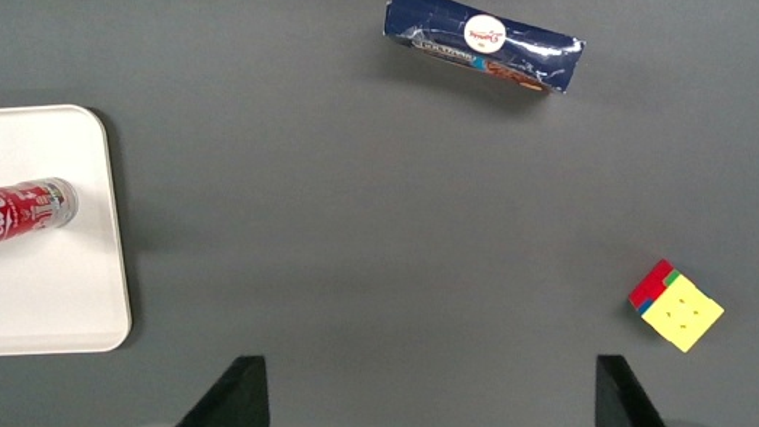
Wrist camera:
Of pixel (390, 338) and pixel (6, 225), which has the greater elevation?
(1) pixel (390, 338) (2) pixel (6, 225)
2
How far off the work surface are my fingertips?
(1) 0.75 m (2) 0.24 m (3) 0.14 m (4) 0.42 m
4
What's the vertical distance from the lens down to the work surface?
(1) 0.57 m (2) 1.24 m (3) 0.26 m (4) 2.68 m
1
